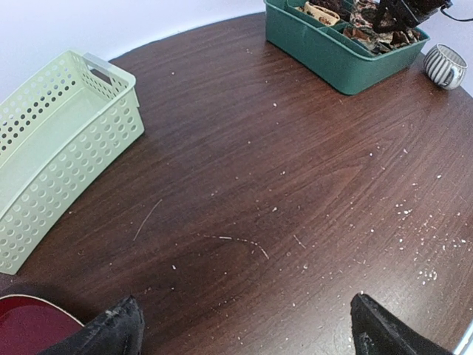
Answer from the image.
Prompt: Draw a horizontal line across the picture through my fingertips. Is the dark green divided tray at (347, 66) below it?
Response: no

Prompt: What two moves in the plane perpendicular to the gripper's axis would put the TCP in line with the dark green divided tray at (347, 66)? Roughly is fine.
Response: right: 14 cm, then up: 11 cm

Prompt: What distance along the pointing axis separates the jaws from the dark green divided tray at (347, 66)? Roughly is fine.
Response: ~29 cm

